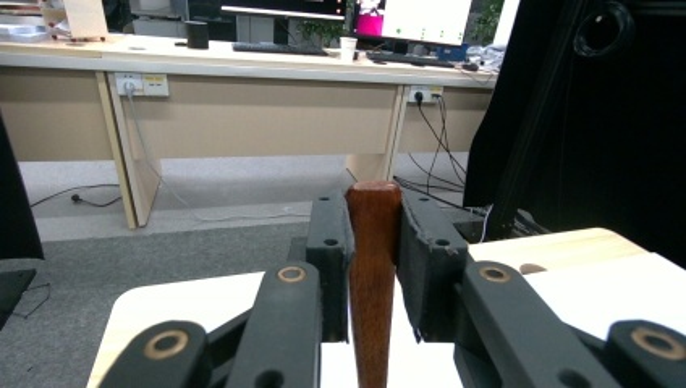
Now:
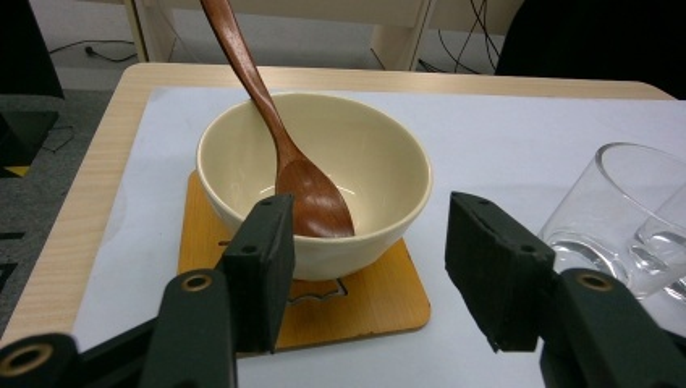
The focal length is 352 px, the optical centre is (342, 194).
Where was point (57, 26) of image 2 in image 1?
[46, 176]
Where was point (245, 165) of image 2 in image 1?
out of view
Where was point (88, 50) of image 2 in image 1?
[74, 198]
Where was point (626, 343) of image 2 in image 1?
on the gripper
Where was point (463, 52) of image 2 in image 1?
[433, 166]
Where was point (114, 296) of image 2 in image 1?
out of view
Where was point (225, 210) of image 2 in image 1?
out of view
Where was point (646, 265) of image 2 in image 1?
out of view
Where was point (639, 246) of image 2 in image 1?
out of view
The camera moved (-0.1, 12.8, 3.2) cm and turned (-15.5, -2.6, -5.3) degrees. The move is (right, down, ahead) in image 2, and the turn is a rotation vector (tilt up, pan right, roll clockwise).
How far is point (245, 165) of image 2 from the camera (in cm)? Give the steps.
Match in image 1: out of view, so can't triangulate
Estimated depth ≈ 21.7 cm
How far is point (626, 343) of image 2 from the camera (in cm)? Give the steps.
Match in image 1: it moves with the camera, so can't triangulate
Estimated depth ≈ 5.2 cm
